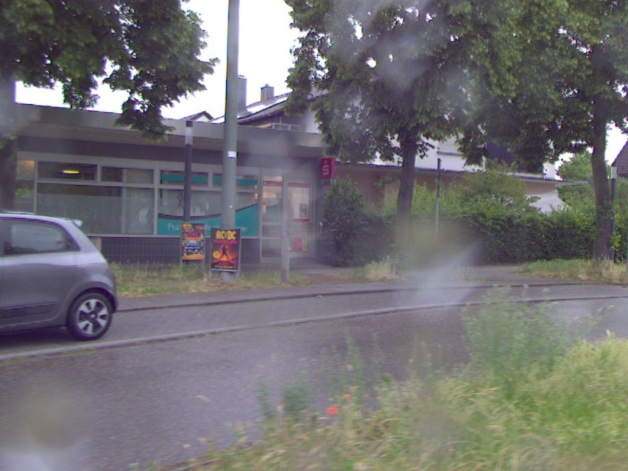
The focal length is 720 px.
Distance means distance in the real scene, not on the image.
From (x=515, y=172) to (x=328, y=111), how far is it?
39.7 ft

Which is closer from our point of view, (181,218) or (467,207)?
(181,218)

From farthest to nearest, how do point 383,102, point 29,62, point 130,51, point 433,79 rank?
point 383,102, point 433,79, point 130,51, point 29,62

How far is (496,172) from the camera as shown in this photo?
2849 cm

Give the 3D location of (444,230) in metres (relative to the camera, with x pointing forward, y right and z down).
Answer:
(24.95, 4.53, -0.17)

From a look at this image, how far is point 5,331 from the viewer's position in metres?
8.84

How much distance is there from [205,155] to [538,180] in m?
18.7

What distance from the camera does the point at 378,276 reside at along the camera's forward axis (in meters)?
16.6

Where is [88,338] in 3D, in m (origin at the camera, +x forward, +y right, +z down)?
(8.75, -2.72, 1.19)

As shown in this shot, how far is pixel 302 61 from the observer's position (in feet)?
61.5

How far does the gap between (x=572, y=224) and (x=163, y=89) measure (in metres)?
18.9

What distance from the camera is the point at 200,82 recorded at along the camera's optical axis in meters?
14.3

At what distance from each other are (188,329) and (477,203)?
18020 mm

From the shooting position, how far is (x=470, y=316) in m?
5.13

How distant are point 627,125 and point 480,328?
20684mm

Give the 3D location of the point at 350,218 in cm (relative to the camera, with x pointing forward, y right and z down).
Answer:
(2271, 114, -50)

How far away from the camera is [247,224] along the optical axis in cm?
2239

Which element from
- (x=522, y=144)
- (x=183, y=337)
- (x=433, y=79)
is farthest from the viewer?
(x=522, y=144)

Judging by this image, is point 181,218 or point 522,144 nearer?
point 181,218

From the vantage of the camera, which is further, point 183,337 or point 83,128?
point 83,128

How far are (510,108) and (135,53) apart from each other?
11.2 m

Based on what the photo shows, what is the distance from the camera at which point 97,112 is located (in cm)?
1844

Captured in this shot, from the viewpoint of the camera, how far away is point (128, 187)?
20.7 meters
